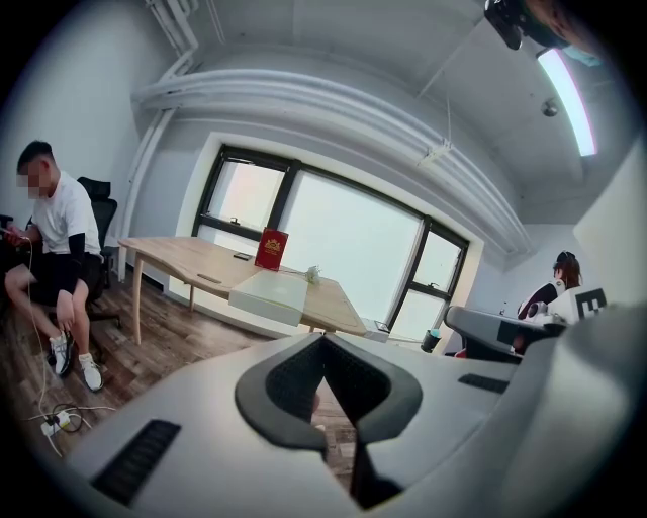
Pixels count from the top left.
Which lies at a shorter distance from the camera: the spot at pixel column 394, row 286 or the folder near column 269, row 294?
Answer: It looks like the folder near column 269, row 294 is nearer.
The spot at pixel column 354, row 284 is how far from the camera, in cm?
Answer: Looks like 177.2 cm.
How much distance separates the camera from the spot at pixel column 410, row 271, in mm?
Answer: It's about 1721 mm away.
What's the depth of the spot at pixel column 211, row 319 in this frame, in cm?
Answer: That's 130.6 cm.
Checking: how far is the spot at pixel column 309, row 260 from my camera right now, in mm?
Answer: Around 1691 mm.
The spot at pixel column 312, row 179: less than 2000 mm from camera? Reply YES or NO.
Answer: YES
